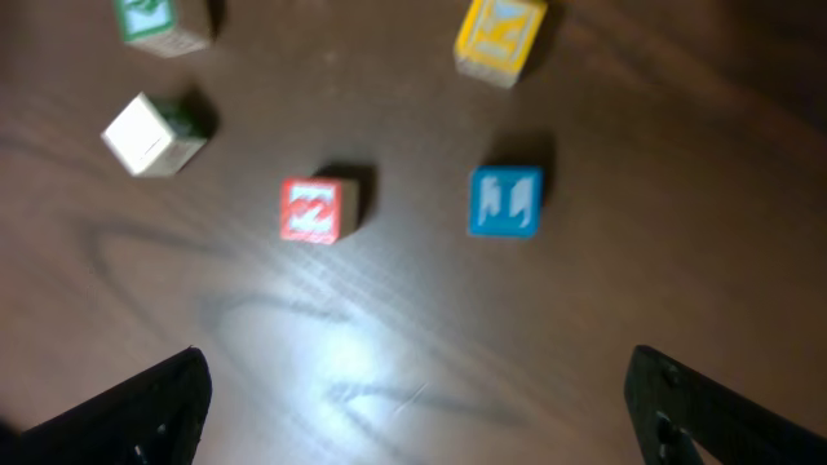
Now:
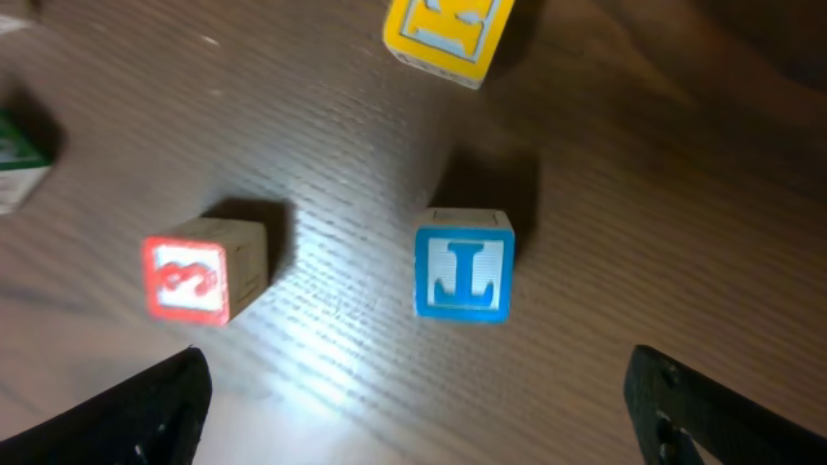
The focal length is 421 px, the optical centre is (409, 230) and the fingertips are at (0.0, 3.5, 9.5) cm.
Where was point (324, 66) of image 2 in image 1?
[407, 75]
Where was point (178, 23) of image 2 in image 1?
[310, 45]
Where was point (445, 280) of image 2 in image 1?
[491, 206]
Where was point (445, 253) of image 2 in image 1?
[492, 187]
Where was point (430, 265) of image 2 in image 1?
[481, 196]
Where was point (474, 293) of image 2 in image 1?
[511, 216]
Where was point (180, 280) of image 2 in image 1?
[306, 210]
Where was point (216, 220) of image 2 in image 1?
[325, 176]
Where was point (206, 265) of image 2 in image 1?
[325, 199]
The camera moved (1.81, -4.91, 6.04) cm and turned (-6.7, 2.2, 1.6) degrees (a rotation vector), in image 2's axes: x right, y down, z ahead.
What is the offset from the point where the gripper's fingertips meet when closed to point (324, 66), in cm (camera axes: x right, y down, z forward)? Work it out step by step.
Same point in image 1: (407, 75)
Lens distortion: small
Without the rotation = (407, 75) rotated by (6.7, -2.2, -1.6) degrees = (385, 16)
Shift in x = 385 - 324 = 61 px
Pixels from centre = 385 - 409 = -24 px
Depth = (focal length * move right - pixels from centre * move ahead) / shift = (421 * 1.81 - (-24) * 6.04) / 61 = (762.01 - (-144.96)) / 61 = 906.97 / 61 = 14.9 cm
Right of the camera = (x - centre x) * depth / focal length = (324 - 409) * 14.9 / 421 = -3.0 cm
Down from the camera = (y - centre y) * depth / focal length = (66 - 230) * 14.9 / 421 = -5.8 cm
From the fingertips = (right, down, depth) - fingertips = (-3.0, -5.8, 14.9) - (0.0, 3.5, 9.5) = (-3.0, -9.3, 5.4) cm
Would the fingertips close on that exact spot? no
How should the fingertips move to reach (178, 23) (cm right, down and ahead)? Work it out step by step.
Same point in image 1: (310, 45)
Lens distortion: small
Without the rotation = (310, 45) rotated by (6.7, -2.2, -1.6) degrees = (280, -16)
Shift in x = 280 - 178 = 102 px
Pixels from centre = 280 - 409 = -129 px
Depth = (focal length * move right - pixels from centre * move ahead) / shift = (421 * 1.81 - (-129) * 6.04) / 102 = (762.01 - (-779.16)) / 102 = 1541.17 / 102 = 15.1 cm
Right of the camera = (x - centre x) * depth / focal length = (178 - 409) * 15.1 / 421 = -8.3 cm
Down from the camera = (y - centre y) * depth / focal length = (23 - 230) * 15.1 / 421 = -7.4 cm
From the fingertips = (right, down, depth) - fingertips = (-8.3, -7.4, 15.1) - (0.0, 3.5, 9.5) = (-8.3, -10.9, 5.6) cm
Would the fingertips close on that exact spot? no
